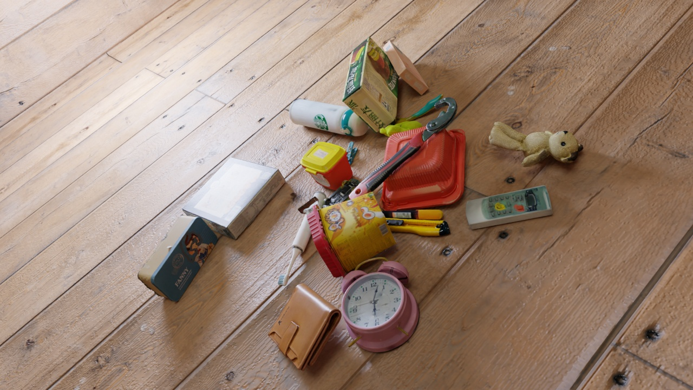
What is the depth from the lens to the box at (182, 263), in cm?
102.6
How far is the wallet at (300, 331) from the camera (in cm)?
79.3
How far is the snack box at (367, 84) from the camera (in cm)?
114.8
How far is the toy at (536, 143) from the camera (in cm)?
87.6
